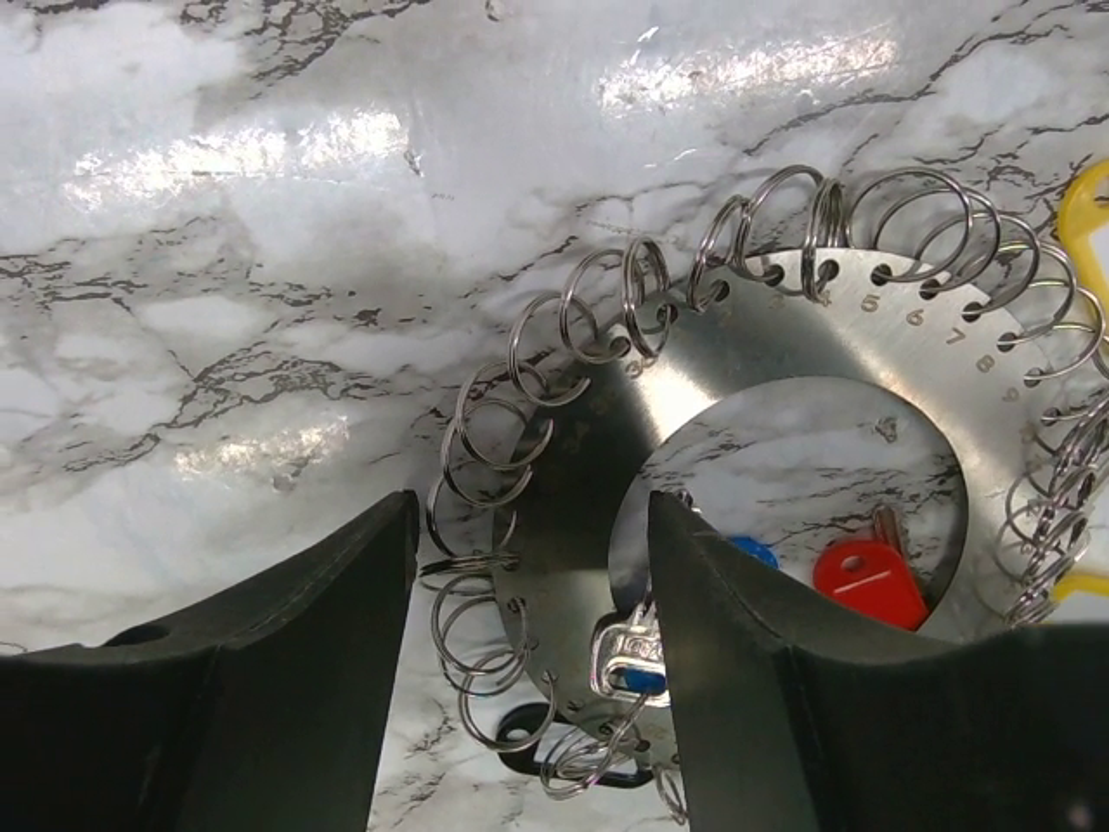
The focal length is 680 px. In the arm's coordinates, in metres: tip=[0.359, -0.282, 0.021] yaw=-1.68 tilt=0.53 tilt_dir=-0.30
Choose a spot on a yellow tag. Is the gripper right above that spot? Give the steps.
Yellow tag: at (1076, 234)
Spot straight below the gripper: (529, 502)
Gap right in the image ≈ 0.116 m
Gap up in the image ≈ 0.057 m
Image right, in the arm's axes = (cos(yaw), sin(yaw)) = (cos(-1.68), sin(-1.68)) = (-0.109, -0.994)
Image up, in the arm's axes = (-sin(yaw), cos(yaw)) = (0.994, -0.109)
Move = gap right × image right + gap up × image up = 0.116 × (-0.109, -0.994) + 0.057 × (0.994, -0.109) = (0.044, -0.122) m
Goal = tip + move = (0.359, -0.282) + (0.044, -0.122) = (0.403, -0.404) m
Length of the move = √(0.044² + (-0.122)²) = 0.130 m
Lined up (within 0.02 m)? 0.130 ≥ 0.02, so no
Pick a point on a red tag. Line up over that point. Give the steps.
Red tag: at (863, 576)
Spot straight below the gripper: (529, 502)
Gap right in the image ≈ 0.081 m
Gap up in the image ≈ -0.024 m
Image right, in the arm's axes = (cos(yaw), sin(yaw)) = (cos(-1.68), sin(-1.68)) = (-0.109, -0.994)
Image up, in the arm's axes = (-sin(yaw), cos(yaw)) = (0.994, -0.109)
Move = gap right × image right + gap up × image up = 0.081 × (-0.109, -0.994) + (-0.024) × (0.994, -0.109) = (-0.033, -0.078) m
Goal = tip + move = (0.359, -0.282) + (-0.033, -0.078) = (0.326, -0.360) m
Length of the move = √((-0.033)² + (-0.078)²) = 0.085 m
Lined up before moving (within 0.02 m)? 0.085 ≥ 0.02, so no
